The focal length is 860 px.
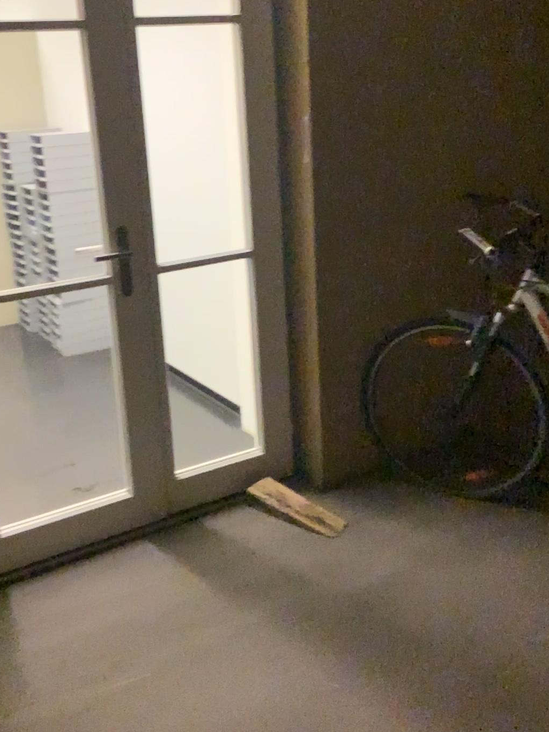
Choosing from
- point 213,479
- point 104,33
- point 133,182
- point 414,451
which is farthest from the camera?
point 414,451

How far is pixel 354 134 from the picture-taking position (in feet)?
9.56

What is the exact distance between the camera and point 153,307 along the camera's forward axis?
2.85m

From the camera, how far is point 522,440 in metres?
3.51

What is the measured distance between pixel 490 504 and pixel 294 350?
2.86ft

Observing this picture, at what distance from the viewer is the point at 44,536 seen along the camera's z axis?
2837 mm

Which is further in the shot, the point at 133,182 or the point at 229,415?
the point at 229,415

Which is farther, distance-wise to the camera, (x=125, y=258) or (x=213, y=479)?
(x=213, y=479)

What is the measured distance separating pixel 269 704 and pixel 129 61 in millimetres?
1861

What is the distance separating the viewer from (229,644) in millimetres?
2436

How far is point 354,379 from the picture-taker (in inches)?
127

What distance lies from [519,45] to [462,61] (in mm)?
286

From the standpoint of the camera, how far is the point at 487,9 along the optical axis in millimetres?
3088

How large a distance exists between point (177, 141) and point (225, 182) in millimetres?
457

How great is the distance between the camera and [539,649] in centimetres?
236

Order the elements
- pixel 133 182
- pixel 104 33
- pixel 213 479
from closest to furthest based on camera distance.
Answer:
1. pixel 104 33
2. pixel 133 182
3. pixel 213 479

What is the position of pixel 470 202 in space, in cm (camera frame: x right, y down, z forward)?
(76, -63, 331)

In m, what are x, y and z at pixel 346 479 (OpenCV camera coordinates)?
(0.27, 0.43, 3.28)

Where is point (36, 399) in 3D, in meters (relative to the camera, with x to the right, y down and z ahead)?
(-1.16, 0.16, 4.19)

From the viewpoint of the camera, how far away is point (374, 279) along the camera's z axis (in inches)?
124

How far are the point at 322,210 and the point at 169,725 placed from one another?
5.46ft

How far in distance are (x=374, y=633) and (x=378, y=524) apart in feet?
1.93
